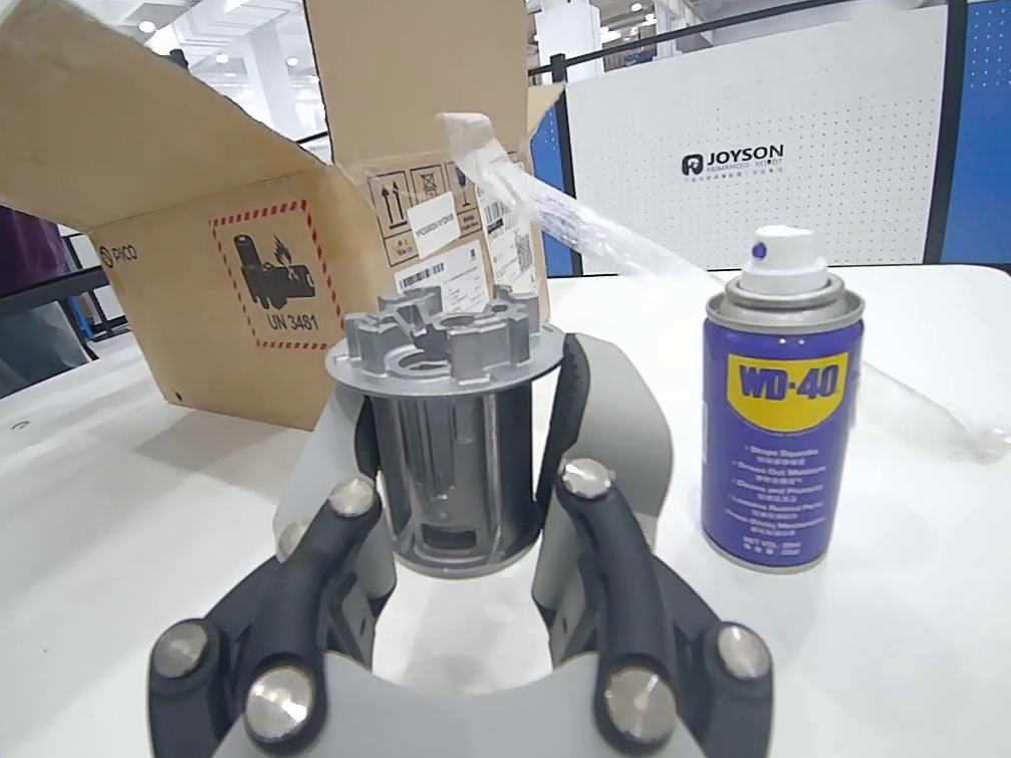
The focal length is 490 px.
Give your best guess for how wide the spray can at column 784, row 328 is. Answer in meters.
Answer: Approx. 0.043 meters
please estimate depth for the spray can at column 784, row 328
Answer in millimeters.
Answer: Approx. 135 millimeters
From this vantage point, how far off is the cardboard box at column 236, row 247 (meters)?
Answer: Approx. 0.288 meters
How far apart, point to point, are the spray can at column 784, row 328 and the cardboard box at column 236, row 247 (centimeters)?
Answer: Approx. 28.3 centimeters
